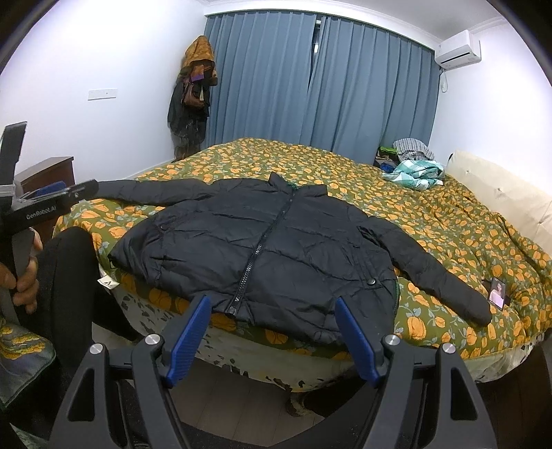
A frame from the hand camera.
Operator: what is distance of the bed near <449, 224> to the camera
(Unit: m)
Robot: 0.805 m
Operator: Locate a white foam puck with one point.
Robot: I don't see any white foam puck in this image.
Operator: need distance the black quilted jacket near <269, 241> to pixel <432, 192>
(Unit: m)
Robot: 1.409 m
